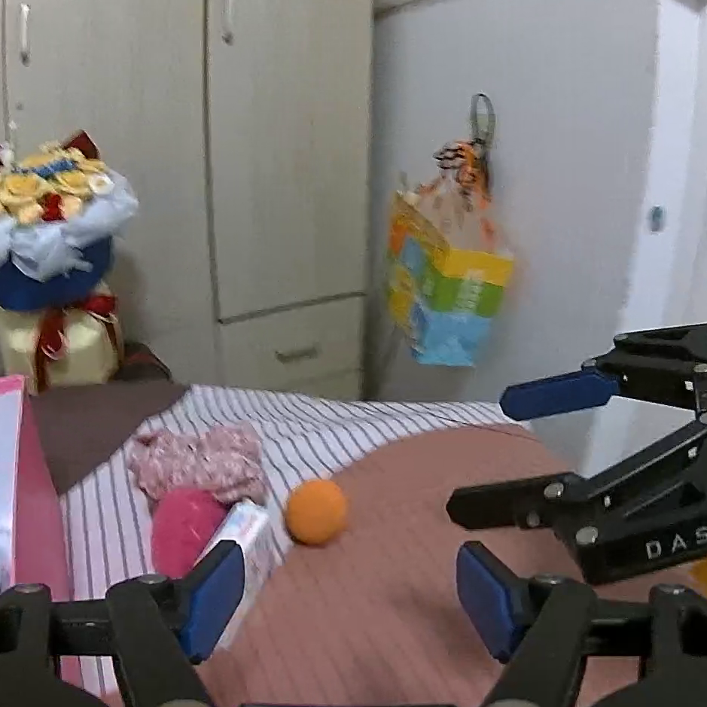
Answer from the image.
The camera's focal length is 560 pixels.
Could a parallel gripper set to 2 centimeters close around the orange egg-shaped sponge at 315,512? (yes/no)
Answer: no
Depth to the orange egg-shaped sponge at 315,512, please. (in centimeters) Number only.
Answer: 34.7
